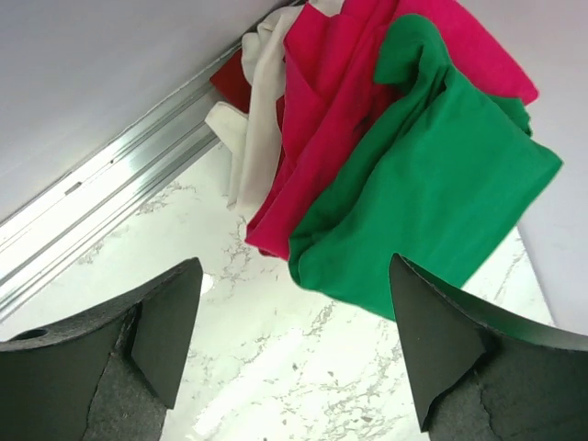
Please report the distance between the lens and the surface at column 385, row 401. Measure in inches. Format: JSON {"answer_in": 22.6}
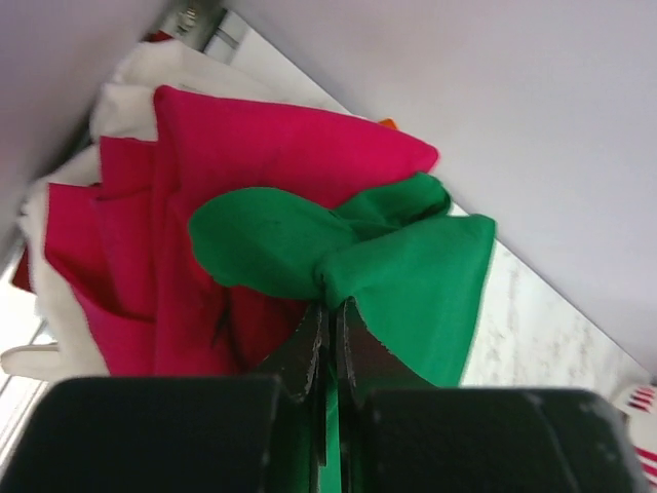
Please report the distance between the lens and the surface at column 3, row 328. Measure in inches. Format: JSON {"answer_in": 10.3}
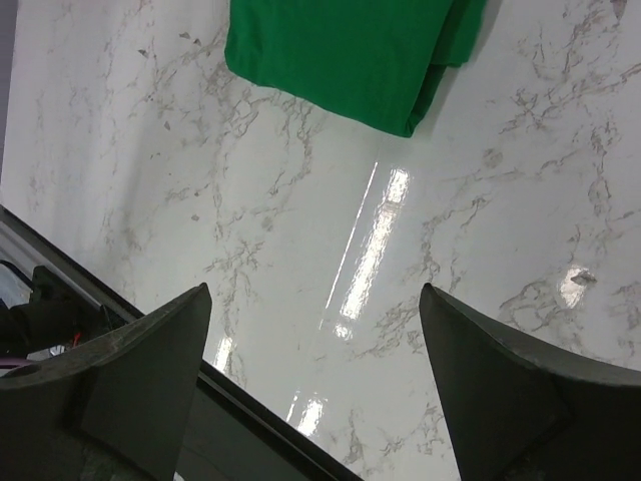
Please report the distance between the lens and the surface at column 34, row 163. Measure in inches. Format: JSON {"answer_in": 21.9}
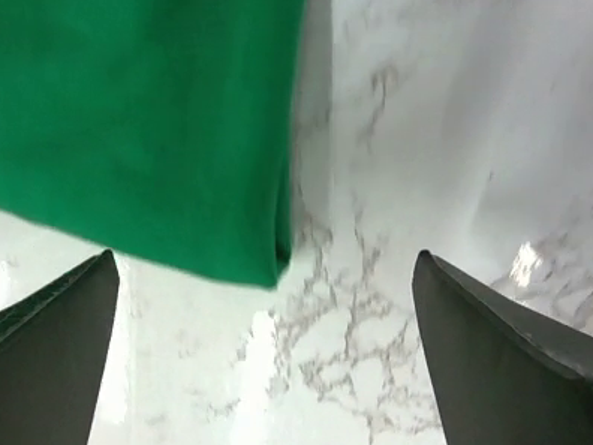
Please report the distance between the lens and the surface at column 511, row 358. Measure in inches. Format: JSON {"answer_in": 3.6}
